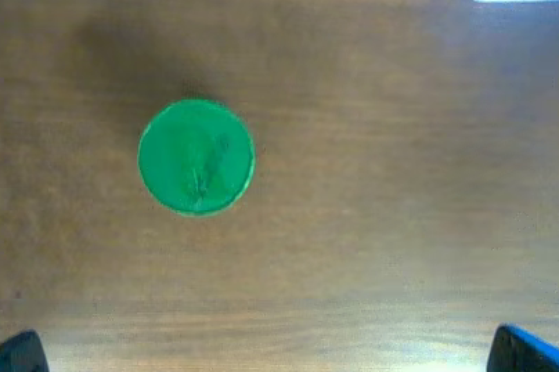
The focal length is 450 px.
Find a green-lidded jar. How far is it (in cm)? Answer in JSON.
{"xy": [197, 144], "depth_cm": 25.5}
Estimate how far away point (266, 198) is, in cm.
34.5
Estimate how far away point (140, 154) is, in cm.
25.3
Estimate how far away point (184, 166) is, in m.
0.256
